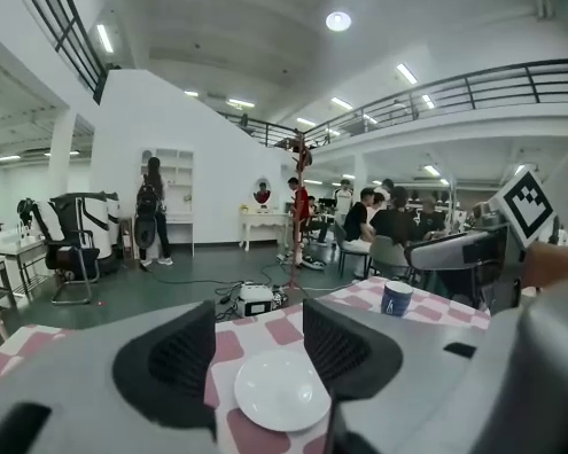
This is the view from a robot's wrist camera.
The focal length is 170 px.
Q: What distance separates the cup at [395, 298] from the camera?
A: The distance from the camera to the cup at [395, 298] is 0.4 metres.
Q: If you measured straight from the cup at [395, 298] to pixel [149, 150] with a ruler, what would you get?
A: Taking depth into account, the cup at [395, 298] and pixel [149, 150] are 3.6 metres apart.
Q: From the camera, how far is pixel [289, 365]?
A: The z-distance from the camera to pixel [289, 365] is 0.3 metres.
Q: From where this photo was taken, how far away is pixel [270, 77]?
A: Pixel [270, 77] appears at a camera distance of 5.3 metres.
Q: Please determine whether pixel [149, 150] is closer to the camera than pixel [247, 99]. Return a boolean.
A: true
